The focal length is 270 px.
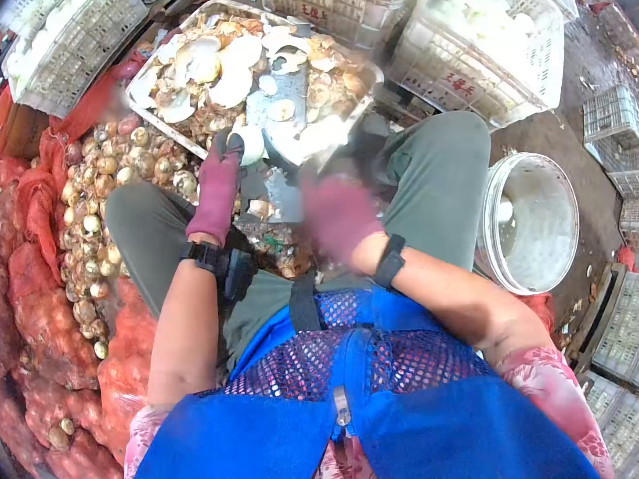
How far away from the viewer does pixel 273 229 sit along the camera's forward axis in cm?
75.6

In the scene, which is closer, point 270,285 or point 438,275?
point 438,275

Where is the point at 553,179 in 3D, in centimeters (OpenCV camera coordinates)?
(54.8, -14.3, 44.9)

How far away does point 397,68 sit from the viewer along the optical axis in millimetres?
539

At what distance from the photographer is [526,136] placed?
0.75m

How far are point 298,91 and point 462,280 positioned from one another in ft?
1.35

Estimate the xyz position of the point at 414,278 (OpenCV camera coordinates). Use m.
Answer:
(0.107, 0.045, 0.290)

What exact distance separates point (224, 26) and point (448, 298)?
646mm

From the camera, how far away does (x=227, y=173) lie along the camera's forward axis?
0.34 m

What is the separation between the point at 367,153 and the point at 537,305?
31.43 inches

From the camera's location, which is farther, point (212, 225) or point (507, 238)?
point (507, 238)

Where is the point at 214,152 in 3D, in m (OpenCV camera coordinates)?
(-0.158, -0.128, 0.367)

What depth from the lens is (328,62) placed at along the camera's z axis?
46.3 cm

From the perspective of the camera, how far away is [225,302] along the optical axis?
35.0cm

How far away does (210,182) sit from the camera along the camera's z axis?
33.5 cm

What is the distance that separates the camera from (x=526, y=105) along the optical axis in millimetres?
380

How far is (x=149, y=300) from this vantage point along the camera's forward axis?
318 millimetres

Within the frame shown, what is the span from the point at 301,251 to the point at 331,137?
14.79 inches

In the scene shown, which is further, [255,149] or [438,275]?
[255,149]

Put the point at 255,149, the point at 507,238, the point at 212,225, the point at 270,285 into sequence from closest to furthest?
the point at 212,225 < the point at 270,285 < the point at 255,149 < the point at 507,238

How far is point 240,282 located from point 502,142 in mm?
946

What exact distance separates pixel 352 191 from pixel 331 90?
32.7 centimetres

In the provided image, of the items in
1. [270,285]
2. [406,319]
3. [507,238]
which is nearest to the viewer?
[406,319]
